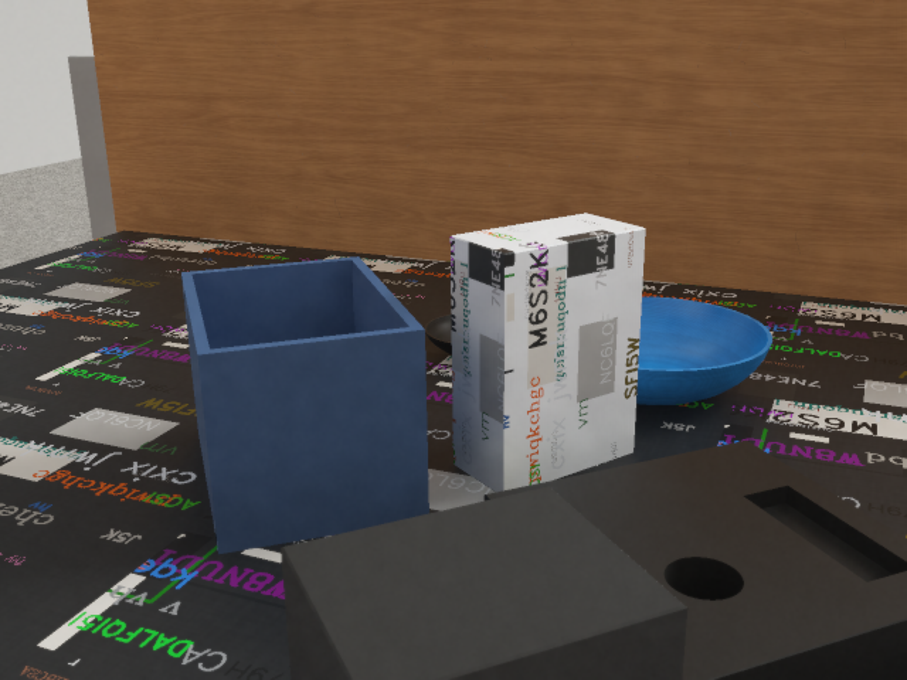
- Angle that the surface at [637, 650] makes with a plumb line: 0°
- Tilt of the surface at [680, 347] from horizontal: 36°
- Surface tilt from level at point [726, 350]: 44°
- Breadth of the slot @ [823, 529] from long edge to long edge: 3 cm
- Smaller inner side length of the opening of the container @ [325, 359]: 10 cm
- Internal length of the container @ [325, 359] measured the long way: 14 cm
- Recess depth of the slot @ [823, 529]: 1 cm
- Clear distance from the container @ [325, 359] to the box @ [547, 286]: 3 cm
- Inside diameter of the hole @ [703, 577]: 3 cm
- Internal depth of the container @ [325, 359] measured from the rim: 10 cm
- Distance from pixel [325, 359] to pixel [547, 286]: 13 cm
